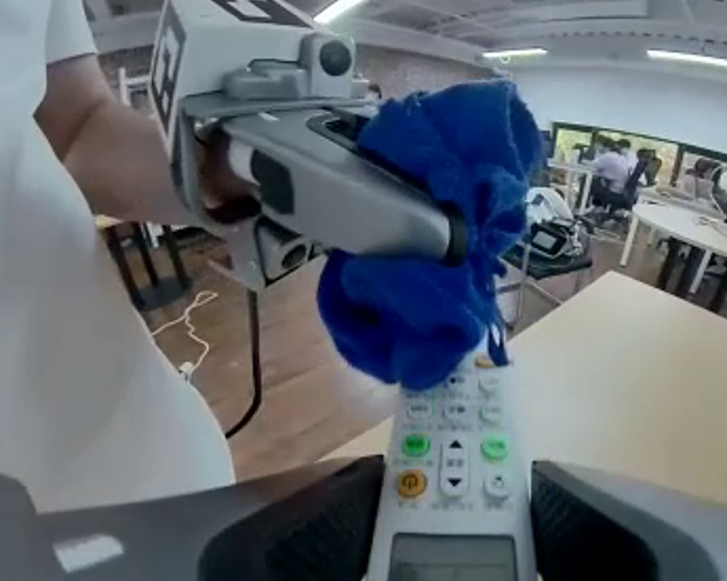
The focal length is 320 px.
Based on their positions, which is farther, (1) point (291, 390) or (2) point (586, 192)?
(2) point (586, 192)

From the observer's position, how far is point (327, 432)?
48.41 inches

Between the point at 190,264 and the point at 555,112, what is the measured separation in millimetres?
5488

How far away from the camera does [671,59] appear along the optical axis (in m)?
2.320

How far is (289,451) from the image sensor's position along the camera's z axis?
1.176 metres

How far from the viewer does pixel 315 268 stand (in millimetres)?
2555

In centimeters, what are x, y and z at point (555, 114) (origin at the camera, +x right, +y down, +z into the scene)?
(295.9, -302.4, 426.1)

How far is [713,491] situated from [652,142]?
522.6 centimetres

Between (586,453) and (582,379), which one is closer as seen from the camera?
(586,453)

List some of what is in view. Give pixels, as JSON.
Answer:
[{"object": "white remote control", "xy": [454, 554]}, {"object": "blue cloth", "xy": [409, 318]}]

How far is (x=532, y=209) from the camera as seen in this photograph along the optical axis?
146.3 cm

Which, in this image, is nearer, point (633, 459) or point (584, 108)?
point (633, 459)

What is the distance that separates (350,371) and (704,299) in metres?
2.817

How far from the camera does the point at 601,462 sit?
0.957 feet

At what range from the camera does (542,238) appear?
4.730 feet

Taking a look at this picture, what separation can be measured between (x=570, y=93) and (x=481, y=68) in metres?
1.659

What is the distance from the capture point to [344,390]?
142.1cm

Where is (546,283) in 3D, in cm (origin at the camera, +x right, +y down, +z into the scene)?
(128.4, -6.6, 200.4)
